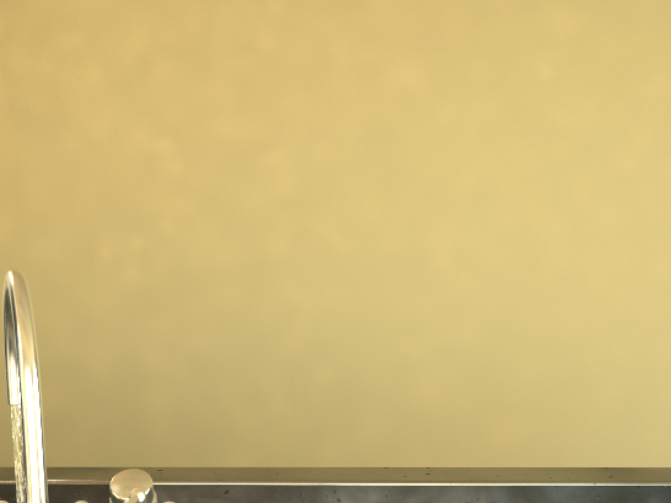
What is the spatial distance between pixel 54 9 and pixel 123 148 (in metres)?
0.61

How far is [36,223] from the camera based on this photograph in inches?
173

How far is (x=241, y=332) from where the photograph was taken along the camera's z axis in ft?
14.3

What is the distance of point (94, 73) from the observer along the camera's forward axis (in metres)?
4.33

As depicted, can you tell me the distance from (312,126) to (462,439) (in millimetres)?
1370

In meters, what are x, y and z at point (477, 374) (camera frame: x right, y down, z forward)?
(0.56, 0.48, 4.29)

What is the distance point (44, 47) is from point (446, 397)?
83.3 inches

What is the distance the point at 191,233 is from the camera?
14.3 ft

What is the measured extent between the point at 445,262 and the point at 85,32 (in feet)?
5.52

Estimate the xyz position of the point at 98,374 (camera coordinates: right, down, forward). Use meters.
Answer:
(-0.97, 0.50, 4.42)

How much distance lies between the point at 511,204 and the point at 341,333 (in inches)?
32.8

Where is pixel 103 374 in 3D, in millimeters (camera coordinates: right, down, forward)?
(-949, 503, 4418)

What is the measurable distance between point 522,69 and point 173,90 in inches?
53.2

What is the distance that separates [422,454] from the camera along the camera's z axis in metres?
4.33

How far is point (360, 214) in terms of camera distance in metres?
4.28

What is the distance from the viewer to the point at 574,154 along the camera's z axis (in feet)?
13.8

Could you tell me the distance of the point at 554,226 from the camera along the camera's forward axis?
13.9 ft

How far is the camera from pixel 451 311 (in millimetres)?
4281
